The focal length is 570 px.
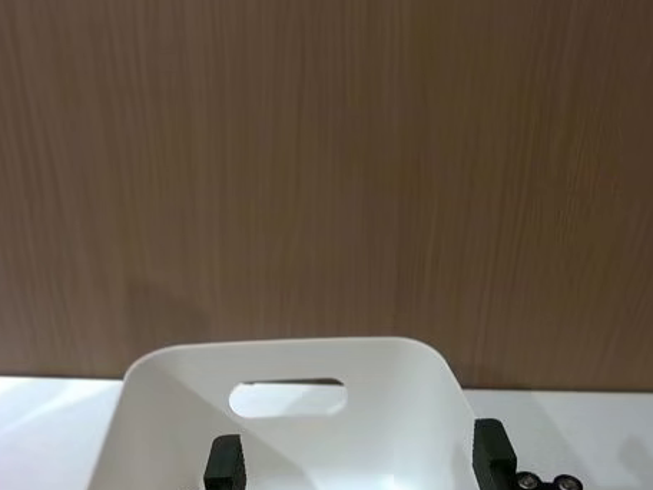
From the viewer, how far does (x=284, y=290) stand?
0.474 m

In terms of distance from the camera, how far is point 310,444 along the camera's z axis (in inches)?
15.43

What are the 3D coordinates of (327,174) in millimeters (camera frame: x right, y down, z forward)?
(1, -54, 432)

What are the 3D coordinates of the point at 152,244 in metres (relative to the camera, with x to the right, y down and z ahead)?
(-0.141, 0.000, 0.462)

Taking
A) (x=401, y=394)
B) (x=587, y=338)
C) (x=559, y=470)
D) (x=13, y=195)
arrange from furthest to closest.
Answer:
(x=587, y=338)
(x=13, y=195)
(x=559, y=470)
(x=401, y=394)

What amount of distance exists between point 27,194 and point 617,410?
528 mm

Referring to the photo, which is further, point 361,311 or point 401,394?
point 361,311

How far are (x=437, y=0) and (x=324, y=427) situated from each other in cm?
30.0

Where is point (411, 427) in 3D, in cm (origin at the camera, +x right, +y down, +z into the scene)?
(5.8, 12.3, 37.4)

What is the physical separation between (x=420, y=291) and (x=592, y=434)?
0.188 m

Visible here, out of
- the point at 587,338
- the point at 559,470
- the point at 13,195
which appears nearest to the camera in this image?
the point at 559,470

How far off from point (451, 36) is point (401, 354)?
219 mm

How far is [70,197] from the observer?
44.8cm

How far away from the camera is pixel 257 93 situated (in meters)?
0.411

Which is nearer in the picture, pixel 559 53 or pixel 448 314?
pixel 559 53

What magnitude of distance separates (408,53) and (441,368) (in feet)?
0.709

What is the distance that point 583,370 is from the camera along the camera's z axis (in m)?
0.496

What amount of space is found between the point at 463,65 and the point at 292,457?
0.991ft

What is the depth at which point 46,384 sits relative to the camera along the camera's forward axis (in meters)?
0.511

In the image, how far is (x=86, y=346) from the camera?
1.656 feet

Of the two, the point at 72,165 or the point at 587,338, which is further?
the point at 587,338

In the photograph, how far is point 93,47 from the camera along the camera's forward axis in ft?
1.323

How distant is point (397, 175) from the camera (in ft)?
1.410
